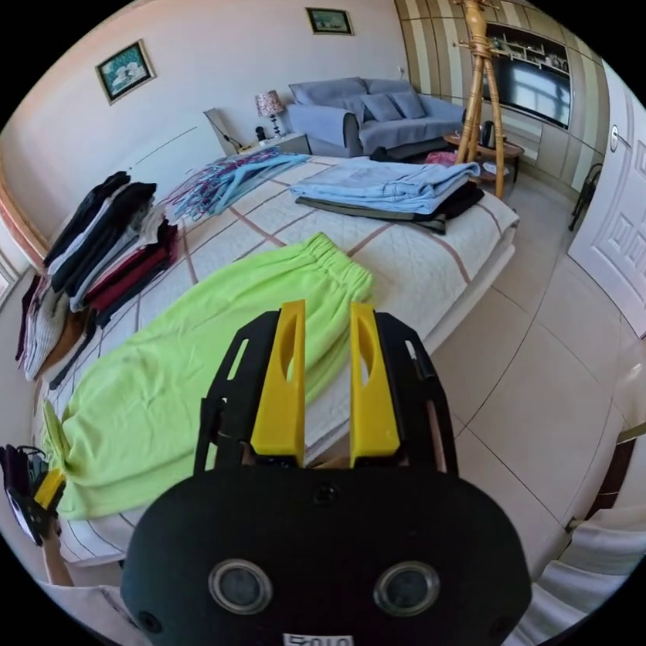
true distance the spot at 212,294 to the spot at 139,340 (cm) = 22.3
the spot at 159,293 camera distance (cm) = 50.0
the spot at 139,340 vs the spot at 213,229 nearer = spot at 139,340
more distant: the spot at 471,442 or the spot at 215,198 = spot at 215,198
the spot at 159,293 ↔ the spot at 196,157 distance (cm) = 212.4
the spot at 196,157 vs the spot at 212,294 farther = spot at 196,157
